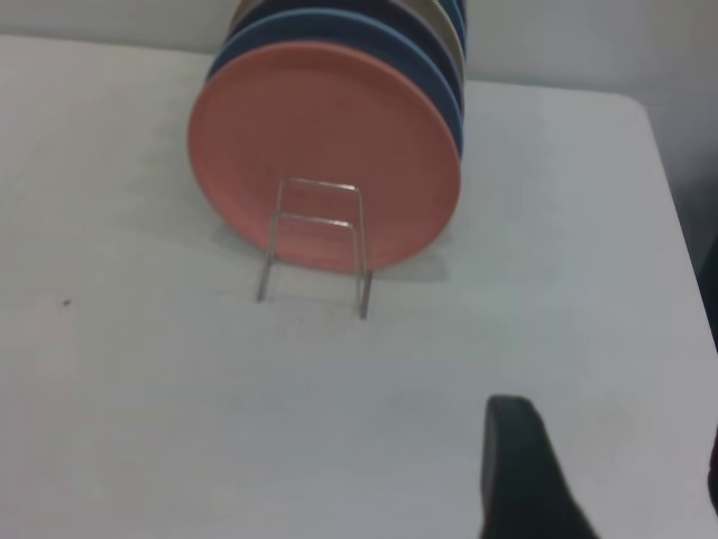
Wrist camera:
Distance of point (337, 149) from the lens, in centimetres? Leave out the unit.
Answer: 50.7
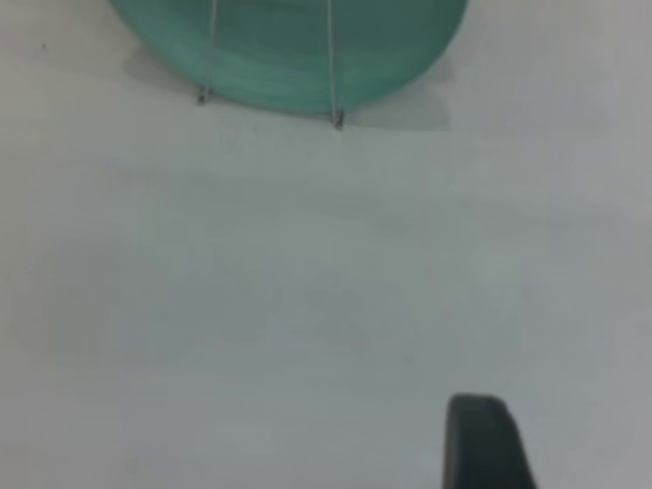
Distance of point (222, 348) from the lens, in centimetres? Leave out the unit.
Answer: 45.4
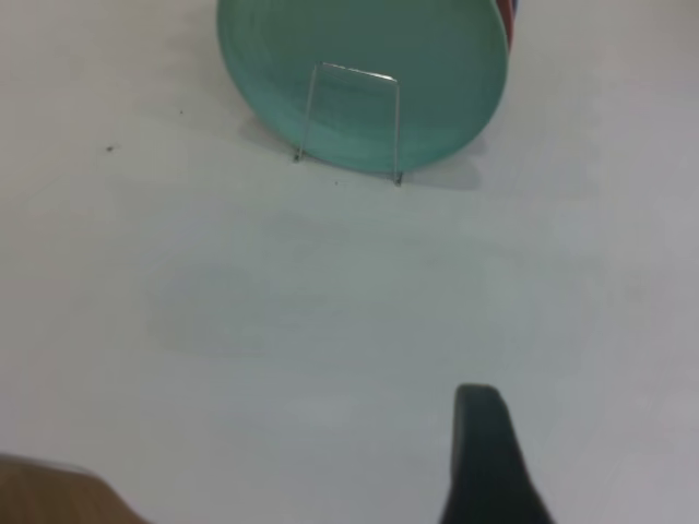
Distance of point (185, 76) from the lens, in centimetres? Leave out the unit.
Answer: 58.2
